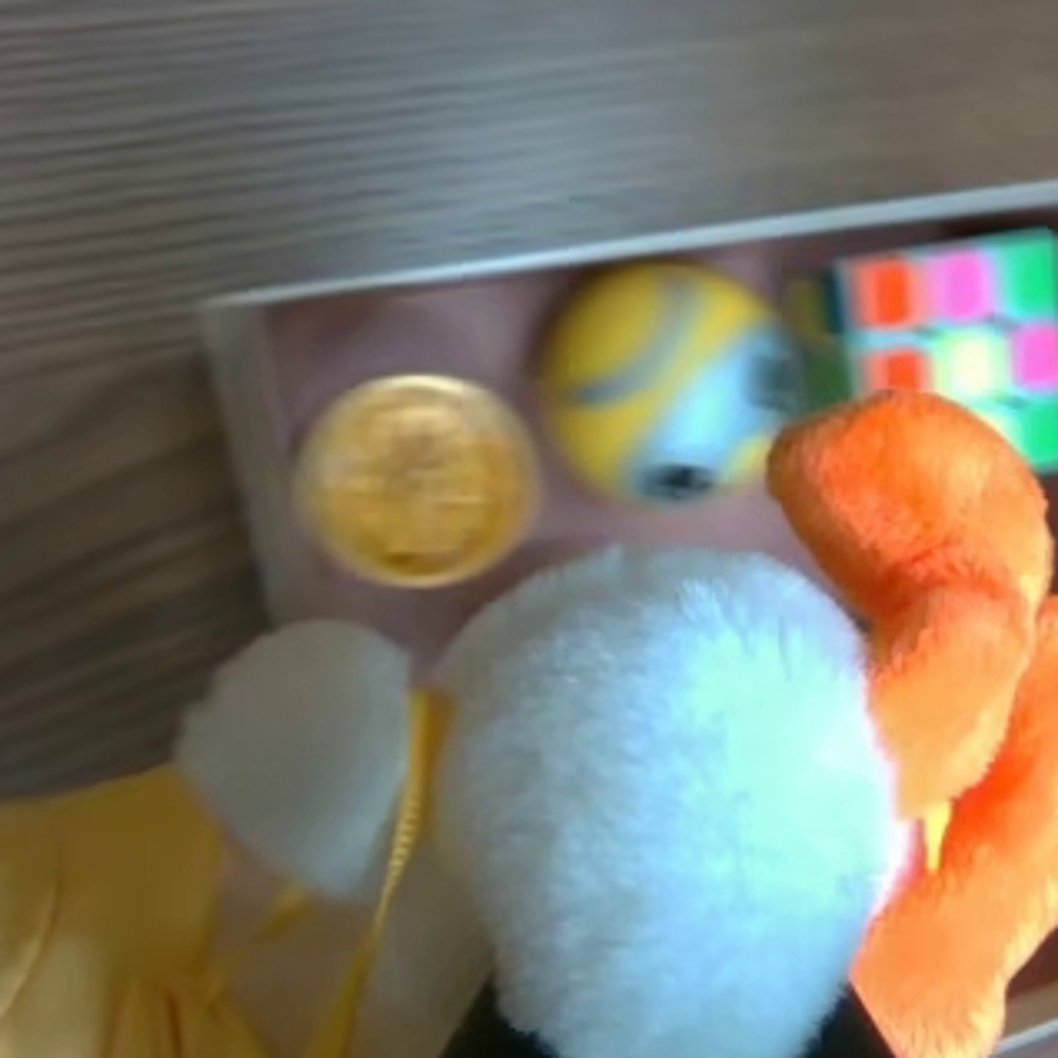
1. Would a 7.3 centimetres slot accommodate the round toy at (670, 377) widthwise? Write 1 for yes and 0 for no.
1
